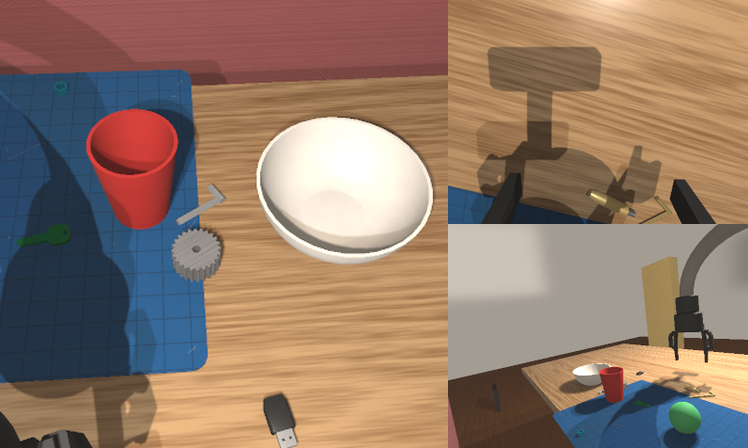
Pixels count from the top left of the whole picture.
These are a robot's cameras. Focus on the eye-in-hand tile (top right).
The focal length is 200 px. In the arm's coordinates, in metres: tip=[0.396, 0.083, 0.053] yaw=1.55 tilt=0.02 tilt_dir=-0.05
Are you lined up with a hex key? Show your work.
Hex key: at (646, 222)
Where the gripper would land: (592, 126)
Offset right in the image ~ 0.060 m
Offset up in the image ~ -0.105 m
Image right, in the arm's axes = (cos(yaw), sin(yaw)) = (cos(1.55), sin(1.55)) = (0.021, 1.000)
Image up, in the arm's axes = (-sin(yaw), cos(yaw)) = (-1.000, 0.021)
Move = offset right * image right + offset up * image up = 0.060 * (0.021, 1.000) + (-0.105) * (-1.000, 0.021) = (0.106, 0.058) m
Target = tip + move = (0.396, 0.083) + (0.106, 0.058) = (0.502, 0.141) m
Length of the move = sqrt(0.106**2 + 0.058**2) = 0.121 m
Lined up (within 0.02 m)? 0.121 >= 0.02, so no
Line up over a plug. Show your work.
Plug: at (611, 203)
Where the gripper would land: (592, 126)
Offset right in the image ~ 0.022 m
Offset up in the image ~ -0.075 m
Image right, in the arm's axes = (cos(yaw), sin(yaw)) = (cos(1.55), sin(1.55)) = (0.021, 1.000)
Image up, in the arm's axes = (-sin(yaw), cos(yaw)) = (-1.000, 0.021)
Move = offset right * image right + offset up * image up = 0.022 * (0.021, 1.000) + (-0.075) * (-1.000, 0.021) = (0.075, 0.020) m
Target = tip + move = (0.396, 0.083) + (0.075, 0.020) = (0.471, 0.103) m
Length of the move = sqrt(0.075**2 + 0.020**2) = 0.078 m
Lined up already (within 0.02 m)? 0.078 >= 0.02, so no
